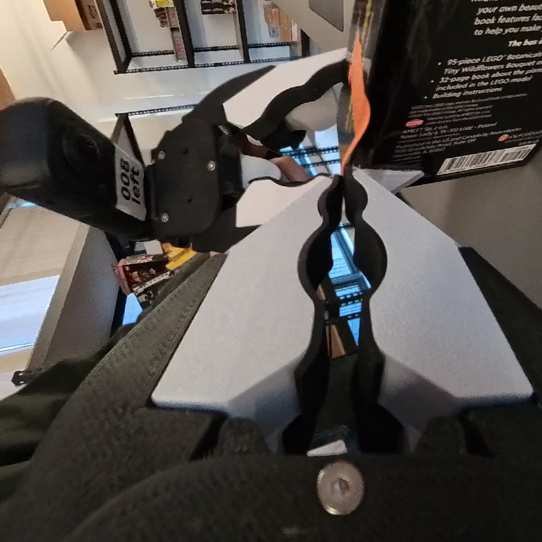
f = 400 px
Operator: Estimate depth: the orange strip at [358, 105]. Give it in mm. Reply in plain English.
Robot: The camera sees the orange strip at [358, 105] at a depth of 158 millimeters.
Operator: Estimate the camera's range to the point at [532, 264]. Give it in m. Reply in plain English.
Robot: Measured from the camera, the point at [532, 264] is 0.234 meters away.
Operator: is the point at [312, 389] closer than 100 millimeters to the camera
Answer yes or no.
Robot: Yes
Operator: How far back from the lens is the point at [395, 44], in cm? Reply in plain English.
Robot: From where the picture was taken, the point at [395, 44] is about 12.3 centimeters away.
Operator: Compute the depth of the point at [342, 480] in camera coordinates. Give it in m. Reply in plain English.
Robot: Relative to the camera, the point at [342, 480] sits at a depth of 0.056 meters.
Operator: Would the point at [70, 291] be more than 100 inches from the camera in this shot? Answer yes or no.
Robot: No
